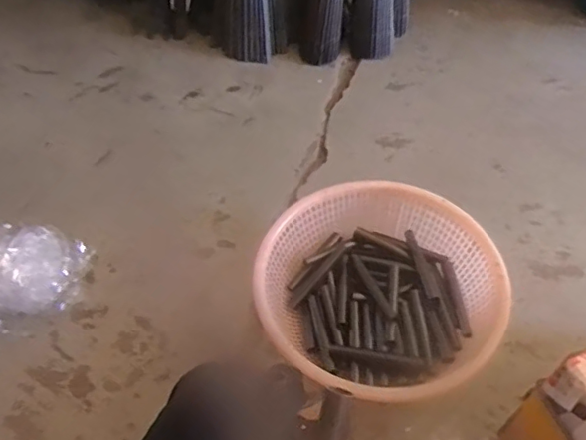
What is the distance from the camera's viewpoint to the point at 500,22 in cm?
149.9

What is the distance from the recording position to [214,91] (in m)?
1.400

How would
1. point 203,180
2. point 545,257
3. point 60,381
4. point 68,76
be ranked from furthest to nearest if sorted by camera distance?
point 68,76, point 203,180, point 545,257, point 60,381

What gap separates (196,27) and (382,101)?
0.555 metres

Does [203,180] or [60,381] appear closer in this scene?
[60,381]

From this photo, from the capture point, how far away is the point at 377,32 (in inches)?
56.01

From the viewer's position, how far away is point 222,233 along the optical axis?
3.680 ft

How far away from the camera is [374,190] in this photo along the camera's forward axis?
103.8 cm

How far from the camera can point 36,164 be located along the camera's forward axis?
1.264m

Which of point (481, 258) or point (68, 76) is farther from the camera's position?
point (68, 76)

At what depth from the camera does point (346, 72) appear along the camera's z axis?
1.423 metres

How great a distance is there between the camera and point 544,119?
1285 mm

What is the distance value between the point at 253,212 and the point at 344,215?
20.6cm

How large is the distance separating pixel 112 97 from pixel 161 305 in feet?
1.997

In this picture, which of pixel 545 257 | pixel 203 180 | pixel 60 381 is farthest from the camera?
pixel 203 180

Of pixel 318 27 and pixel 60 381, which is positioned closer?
pixel 60 381

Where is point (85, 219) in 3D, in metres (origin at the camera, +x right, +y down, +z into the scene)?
(-0.440, -0.001, 1.170)

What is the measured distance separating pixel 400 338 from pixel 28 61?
1196 mm

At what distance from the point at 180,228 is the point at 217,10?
67.2cm

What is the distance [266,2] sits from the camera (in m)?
1.436

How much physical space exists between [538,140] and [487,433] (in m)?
0.677

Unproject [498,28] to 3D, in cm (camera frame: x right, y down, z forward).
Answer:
(54.0, -50.2, 148.2)

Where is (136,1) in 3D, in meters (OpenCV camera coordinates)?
(-0.447, -0.624, 1.586)
